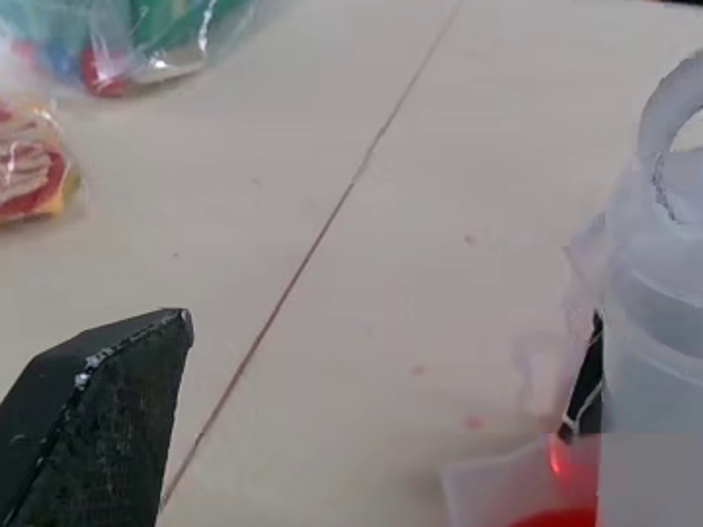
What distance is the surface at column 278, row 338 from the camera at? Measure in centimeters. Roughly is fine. Approx. 37cm
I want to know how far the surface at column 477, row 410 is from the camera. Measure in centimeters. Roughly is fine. Approx. 33cm
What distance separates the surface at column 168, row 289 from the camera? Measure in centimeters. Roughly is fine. Approx. 39cm
